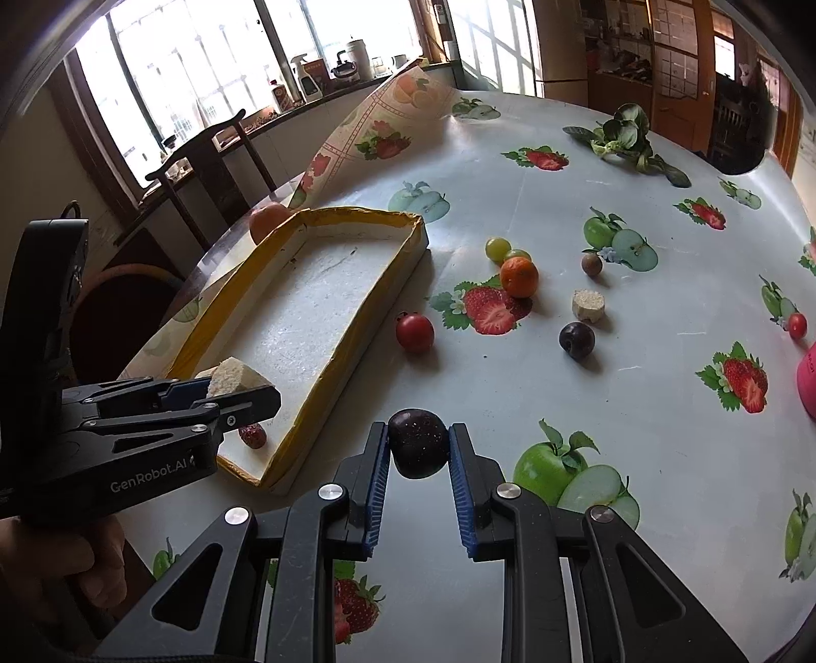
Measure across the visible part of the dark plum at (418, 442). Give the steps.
Physical size ≈ 2.7 cm
Endpoints: (415, 408), (423, 478)
Size in pixels = √((423 − 415)² + (478 − 408)²) = 70 px
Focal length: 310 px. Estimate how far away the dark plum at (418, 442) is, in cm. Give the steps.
Distance = focal length × physical size / size in pixels = 310 × 2.7 / 70 = 12.0 cm
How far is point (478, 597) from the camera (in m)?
0.138
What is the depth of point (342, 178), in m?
0.453
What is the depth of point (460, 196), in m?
0.362
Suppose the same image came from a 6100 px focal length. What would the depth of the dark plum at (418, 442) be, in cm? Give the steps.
Distance = focal length × physical size / size in pixels = 6100 × 2.7 / 70 = 235.3 cm
